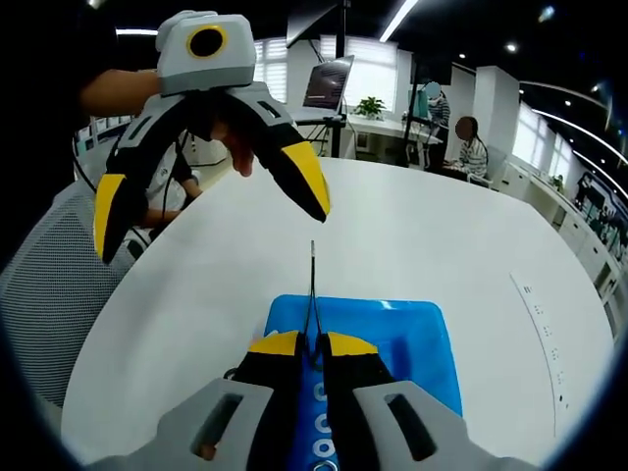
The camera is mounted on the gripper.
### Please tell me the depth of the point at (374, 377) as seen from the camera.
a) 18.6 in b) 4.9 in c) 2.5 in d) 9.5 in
c

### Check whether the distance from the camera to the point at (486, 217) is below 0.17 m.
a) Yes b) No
b

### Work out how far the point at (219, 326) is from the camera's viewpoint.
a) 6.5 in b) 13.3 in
a

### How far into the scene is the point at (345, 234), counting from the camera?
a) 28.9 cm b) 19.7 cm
a

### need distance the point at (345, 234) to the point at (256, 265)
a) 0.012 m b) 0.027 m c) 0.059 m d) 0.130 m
d

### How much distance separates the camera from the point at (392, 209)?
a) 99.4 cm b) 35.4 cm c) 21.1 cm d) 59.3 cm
b

